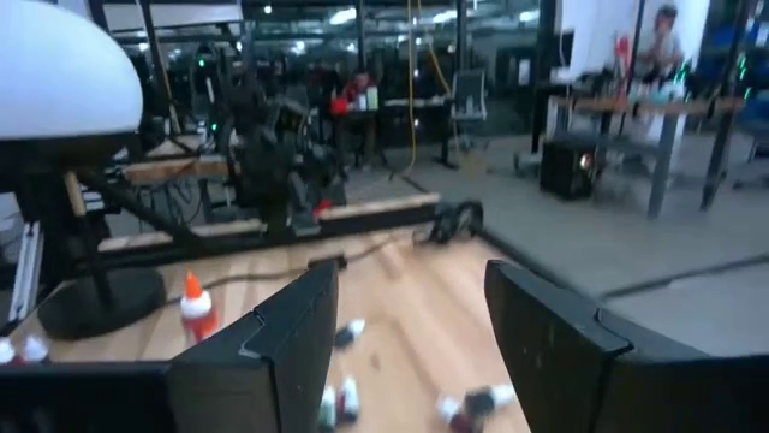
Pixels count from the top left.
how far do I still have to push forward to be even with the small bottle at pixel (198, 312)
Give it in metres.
0.237 m.

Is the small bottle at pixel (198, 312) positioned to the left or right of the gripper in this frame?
Left.

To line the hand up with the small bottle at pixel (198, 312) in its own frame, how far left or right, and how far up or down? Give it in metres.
Left: 0.196 m, down: 0.174 m.

